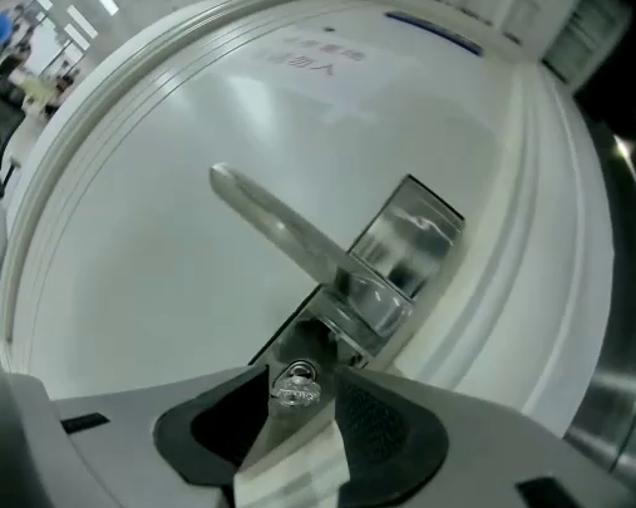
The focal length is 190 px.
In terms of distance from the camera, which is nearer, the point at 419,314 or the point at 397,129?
the point at 419,314

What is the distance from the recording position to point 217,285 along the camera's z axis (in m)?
0.156

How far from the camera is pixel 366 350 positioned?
0.131m

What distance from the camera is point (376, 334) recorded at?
134mm

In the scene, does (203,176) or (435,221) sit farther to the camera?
(203,176)

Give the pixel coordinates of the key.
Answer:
(299,386)

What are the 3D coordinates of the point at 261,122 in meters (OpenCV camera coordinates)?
(-0.064, -0.162, 0.202)

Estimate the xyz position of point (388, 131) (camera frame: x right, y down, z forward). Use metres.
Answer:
(0.081, -0.139, 0.194)

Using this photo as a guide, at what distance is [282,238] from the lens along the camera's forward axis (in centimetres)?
9.8

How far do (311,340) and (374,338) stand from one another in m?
0.048

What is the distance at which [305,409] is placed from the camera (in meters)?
0.121

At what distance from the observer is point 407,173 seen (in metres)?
0.180

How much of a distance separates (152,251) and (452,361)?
0.296m

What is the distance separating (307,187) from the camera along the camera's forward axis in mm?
178

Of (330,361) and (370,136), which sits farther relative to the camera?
(370,136)

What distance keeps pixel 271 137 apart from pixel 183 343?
9.30 inches

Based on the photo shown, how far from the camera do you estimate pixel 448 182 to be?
0.177 metres

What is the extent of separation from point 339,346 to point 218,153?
23.7 cm
